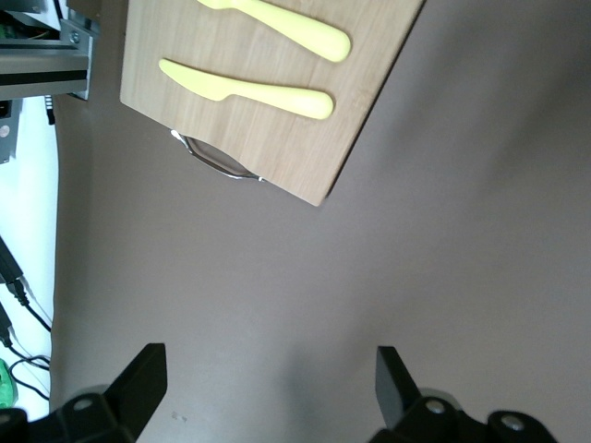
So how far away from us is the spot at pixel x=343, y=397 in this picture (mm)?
I'd say 461 mm.
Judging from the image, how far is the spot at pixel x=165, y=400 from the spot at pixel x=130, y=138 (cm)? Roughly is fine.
Straight line: 45 cm.
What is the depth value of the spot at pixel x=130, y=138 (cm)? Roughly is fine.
Maybe 40 cm.
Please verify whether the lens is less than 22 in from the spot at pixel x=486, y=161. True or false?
true
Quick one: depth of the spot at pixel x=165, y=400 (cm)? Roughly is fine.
Looks like 61 cm.
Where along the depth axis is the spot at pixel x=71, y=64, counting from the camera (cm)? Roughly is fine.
The depth is 36 cm.
